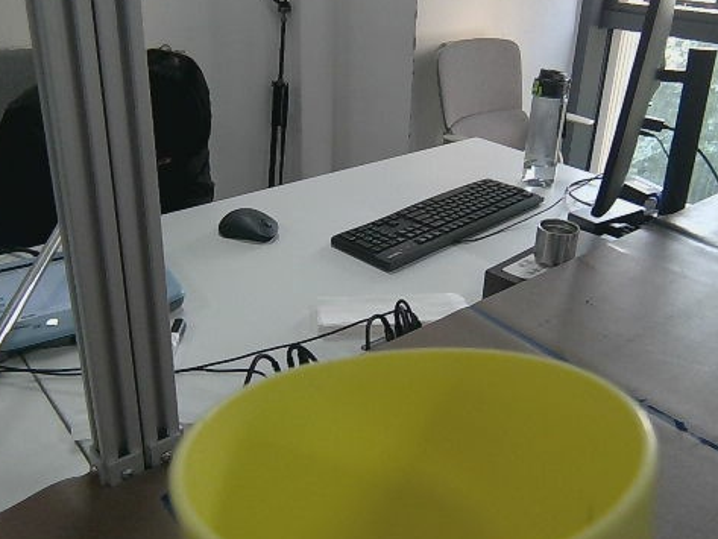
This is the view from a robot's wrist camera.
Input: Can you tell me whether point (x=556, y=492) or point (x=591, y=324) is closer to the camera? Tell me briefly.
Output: Point (x=556, y=492) is closest.
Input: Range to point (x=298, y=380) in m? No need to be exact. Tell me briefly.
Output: Approximately 0.14 m.
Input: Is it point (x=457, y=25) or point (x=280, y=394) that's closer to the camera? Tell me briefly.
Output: I'd say point (x=280, y=394).
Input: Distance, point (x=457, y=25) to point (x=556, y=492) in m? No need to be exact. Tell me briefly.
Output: About 2.39 m apart.
